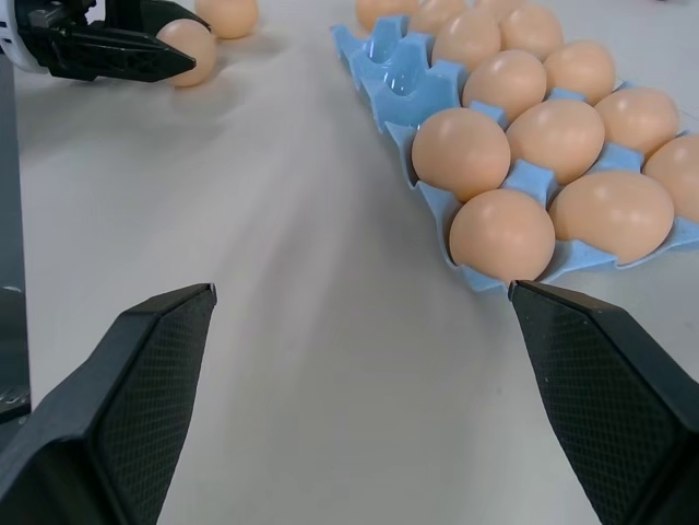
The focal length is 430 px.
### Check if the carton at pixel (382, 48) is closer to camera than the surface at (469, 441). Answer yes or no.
No

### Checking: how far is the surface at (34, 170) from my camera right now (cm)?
Around 26.5 cm

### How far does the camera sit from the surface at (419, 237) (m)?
Around 0.219 m

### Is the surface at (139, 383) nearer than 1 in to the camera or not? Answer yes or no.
No

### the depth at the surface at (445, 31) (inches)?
Around 9.9 in

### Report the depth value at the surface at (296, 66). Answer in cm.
Around 32.3 cm

